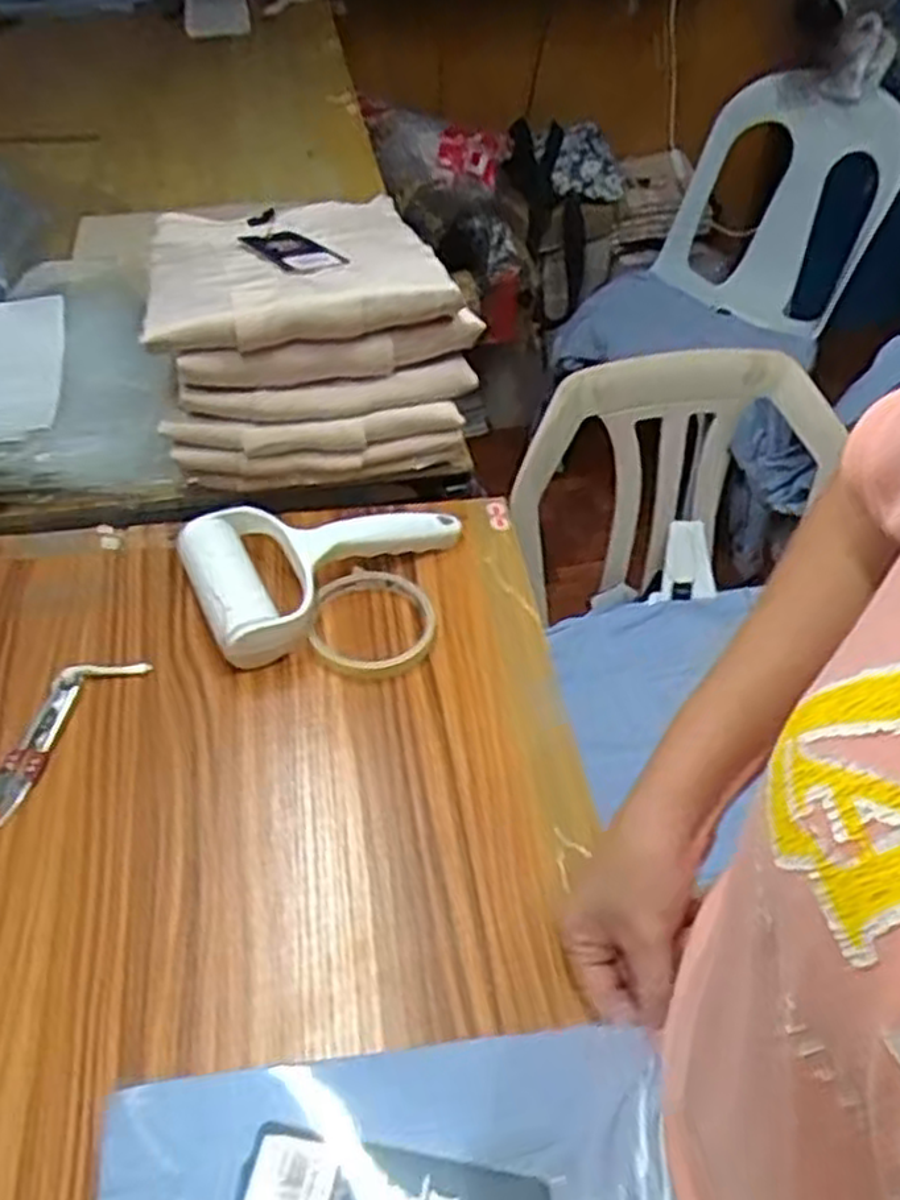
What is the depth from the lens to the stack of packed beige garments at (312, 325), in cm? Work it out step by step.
Edge pixels: (142, 330), (484, 330)
Physical size across the view ≈ 26.2 cm
Apparent size = 484 - 142 = 342 px
Focal length ≈ 910 px
Depth = focal length · physical size / apparent size = 910 · 26.2 / 342 = 69.7 cm
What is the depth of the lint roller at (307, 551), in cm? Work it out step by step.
Edge pixels: (211, 634), (460, 521)
Physical size across the view ≈ 18.6 cm
Apparent size = √((460 - 211)² + (634 - 521)²) = 273 px
Depth = focal length · physical size / apparent size = 910 · 18.6 / 273 = 62.0 cm
